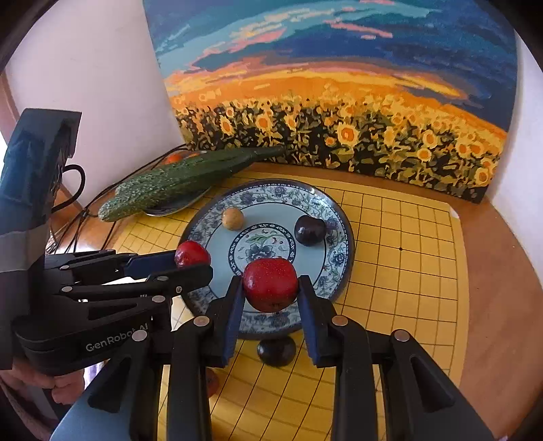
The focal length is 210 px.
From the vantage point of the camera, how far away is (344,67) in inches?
6.35

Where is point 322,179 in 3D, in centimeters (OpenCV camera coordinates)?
(6.2, -6.2, 25.6)

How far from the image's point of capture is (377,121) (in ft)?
0.632

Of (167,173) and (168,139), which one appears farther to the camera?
(168,139)

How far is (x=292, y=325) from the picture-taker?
14.5 centimetres

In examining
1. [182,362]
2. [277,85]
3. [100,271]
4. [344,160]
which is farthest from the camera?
[344,160]

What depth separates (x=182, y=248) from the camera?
0.514 feet

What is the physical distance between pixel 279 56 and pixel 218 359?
0.266m

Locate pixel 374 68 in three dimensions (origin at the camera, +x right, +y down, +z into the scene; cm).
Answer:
(10.3, -16.4, 14.7)

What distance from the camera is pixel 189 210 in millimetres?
269

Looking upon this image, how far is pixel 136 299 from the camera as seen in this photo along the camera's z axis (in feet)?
0.271

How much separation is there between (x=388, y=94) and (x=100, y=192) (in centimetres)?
58.3

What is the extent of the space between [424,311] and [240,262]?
18.2cm

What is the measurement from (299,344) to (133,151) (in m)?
0.457

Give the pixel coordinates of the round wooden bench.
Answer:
(502, 305)

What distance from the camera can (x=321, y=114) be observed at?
21.6 cm

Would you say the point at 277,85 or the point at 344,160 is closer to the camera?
the point at 277,85

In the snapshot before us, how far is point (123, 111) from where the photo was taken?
282 mm
